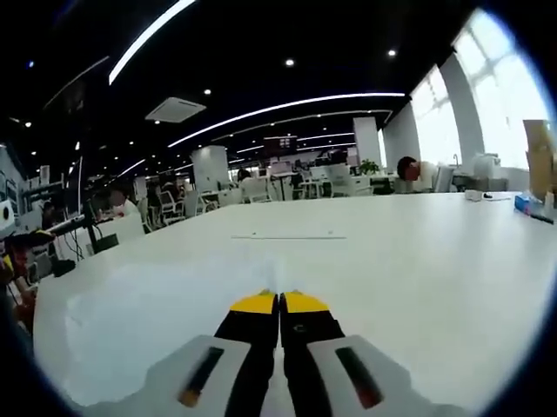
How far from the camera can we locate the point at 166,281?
0.858 feet

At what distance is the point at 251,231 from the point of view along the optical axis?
1.730ft

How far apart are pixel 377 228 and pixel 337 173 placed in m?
2.108

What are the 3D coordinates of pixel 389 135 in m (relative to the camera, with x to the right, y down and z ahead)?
(3.811, -2.638, 5.097)

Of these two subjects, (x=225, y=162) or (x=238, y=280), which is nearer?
(x=238, y=280)

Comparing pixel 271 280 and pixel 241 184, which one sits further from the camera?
pixel 241 184

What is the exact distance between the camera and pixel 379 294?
0.181 meters

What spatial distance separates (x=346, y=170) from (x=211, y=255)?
2188mm

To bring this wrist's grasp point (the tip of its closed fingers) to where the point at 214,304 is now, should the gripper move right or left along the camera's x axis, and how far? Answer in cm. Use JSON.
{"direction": "left", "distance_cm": 9.5}

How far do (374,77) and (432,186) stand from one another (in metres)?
2.951

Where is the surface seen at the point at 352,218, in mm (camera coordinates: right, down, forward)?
(224, 22, 525)

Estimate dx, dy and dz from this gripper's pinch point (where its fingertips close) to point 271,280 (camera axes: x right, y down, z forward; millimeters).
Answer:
(-22, 47, 132)

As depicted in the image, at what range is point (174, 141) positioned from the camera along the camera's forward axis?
4.457m

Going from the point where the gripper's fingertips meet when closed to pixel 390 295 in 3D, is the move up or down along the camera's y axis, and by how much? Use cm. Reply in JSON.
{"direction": "down", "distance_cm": 4.6}

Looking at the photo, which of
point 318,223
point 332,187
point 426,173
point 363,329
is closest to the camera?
point 363,329

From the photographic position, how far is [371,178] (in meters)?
2.754

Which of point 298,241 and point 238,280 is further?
point 298,241

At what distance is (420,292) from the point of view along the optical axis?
0.157 m

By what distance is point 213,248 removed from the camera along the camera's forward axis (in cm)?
41.9

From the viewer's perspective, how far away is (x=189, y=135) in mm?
4334

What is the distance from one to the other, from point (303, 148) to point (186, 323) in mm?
5812

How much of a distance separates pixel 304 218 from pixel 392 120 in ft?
19.875

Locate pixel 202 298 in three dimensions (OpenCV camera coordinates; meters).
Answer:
(-0.107, 0.122, 0.220)

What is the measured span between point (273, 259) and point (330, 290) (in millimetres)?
139

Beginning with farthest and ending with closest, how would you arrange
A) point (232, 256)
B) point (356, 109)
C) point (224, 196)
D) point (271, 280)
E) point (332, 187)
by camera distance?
point (356, 109), point (224, 196), point (332, 187), point (232, 256), point (271, 280)

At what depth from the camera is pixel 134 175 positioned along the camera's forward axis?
4.717 m

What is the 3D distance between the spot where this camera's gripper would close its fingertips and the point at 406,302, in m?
0.143
